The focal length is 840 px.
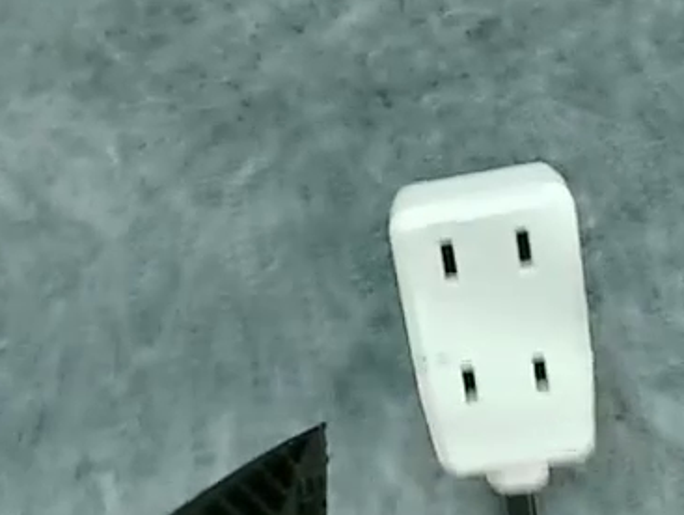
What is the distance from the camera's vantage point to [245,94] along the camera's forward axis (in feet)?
0.52

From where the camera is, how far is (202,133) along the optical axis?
159 mm

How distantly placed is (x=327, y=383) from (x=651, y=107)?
0.253ft

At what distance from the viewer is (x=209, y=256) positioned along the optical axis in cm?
16.2

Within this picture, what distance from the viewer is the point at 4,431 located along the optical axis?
17.4 centimetres

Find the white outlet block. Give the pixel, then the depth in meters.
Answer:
[494, 323], 0.136 meters

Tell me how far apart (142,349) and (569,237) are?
0.281ft

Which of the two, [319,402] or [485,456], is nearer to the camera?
[485,456]

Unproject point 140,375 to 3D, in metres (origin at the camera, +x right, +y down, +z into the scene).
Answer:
(-0.040, 0.024, 0.168)

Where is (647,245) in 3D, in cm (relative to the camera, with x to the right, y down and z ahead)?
(5.5, -0.2, 15.1)

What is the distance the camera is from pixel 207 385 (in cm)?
16.6

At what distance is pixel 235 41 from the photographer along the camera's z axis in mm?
156

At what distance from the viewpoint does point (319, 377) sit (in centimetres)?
16.2

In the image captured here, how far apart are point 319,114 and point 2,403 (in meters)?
0.09

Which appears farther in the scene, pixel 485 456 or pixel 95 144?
pixel 95 144

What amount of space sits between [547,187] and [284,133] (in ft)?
0.17

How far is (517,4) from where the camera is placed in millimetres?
148
